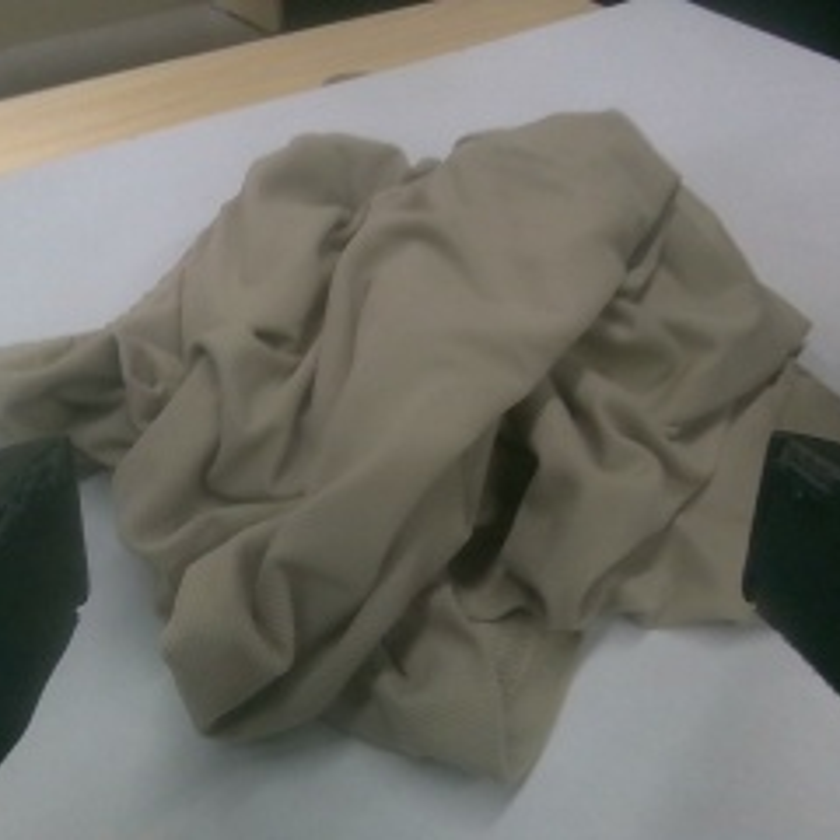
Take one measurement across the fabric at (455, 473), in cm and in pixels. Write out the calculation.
True size ≈ 14.6 cm
Edge pixels: (249, 180), (579, 650)
Apparent size = √((579 - 249)² + (650 - 180)²) = 574 px
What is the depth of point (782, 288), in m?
0.282
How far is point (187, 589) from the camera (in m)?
0.137
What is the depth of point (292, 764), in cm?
15.3
